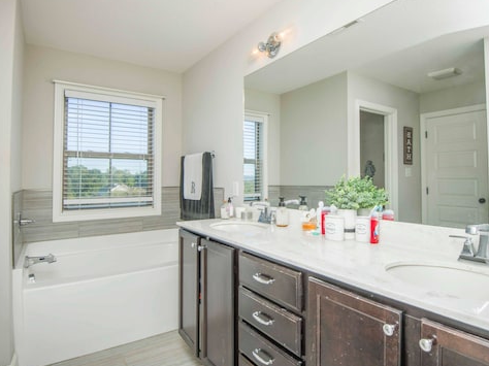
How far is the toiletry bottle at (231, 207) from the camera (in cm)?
253.9
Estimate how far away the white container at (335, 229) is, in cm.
154.5
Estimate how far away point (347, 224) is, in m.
1.55
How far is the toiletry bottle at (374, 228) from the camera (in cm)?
144.6
